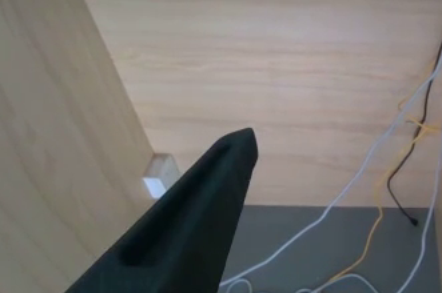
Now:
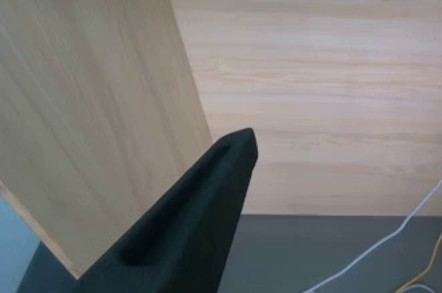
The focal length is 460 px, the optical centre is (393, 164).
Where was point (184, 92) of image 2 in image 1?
[101, 79]
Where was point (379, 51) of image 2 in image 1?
[295, 39]
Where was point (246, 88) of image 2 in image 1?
[169, 76]
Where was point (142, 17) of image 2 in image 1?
[38, 2]
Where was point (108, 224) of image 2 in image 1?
out of view
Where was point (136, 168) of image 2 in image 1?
[32, 151]
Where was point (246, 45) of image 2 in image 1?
[162, 33]
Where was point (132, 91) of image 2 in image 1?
[25, 74]
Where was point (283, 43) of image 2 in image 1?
[198, 30]
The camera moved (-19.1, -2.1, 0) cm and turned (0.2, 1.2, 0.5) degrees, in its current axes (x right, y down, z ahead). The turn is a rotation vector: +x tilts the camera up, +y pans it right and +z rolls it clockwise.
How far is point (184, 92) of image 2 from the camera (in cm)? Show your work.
In image 1: (101, 79)
Lens distortion: small
Corrected for the turn = (101, 79) rotated by (-0.2, -1.2, -0.5) degrees = (87, 82)
Parallax in x = 87 - 184 = -97 px
Pixels from centre = 87 - 393 = -306 px
Depth = (focal length * move right - pixels from centre * move ahead) / parallax = (460 * (-19.1) - (-306) * 0) / (-97) = (-8786 - 0) / (-97) = -8786 / (-97) = 90.6 cm
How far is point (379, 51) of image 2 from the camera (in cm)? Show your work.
In image 1: (295, 39)
Lens distortion: small
Corrected for the turn = (295, 39) rotated by (-0.2, -1.2, -0.5) degrees = (284, 41)
Parallax in x = 284 - 379 = -95 px
Pixels from centre = 284 - 393 = -109 px
Depth = (focal length * move right - pixels from centre * move ahead) / parallax = (460 * (-19.1) - (-109) * 0) / (-95) = (-8786 - 0) / (-95) = -8786 / (-95) = 92.5 cm
